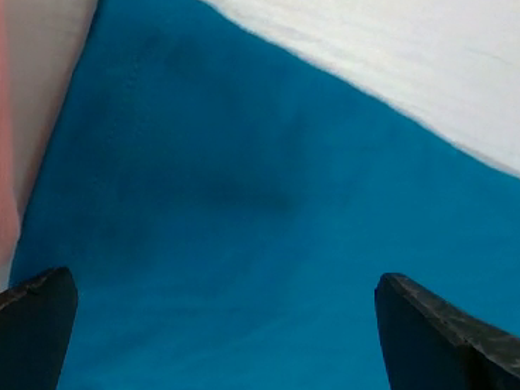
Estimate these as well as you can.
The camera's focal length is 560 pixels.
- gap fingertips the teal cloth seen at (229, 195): 3 centimetres
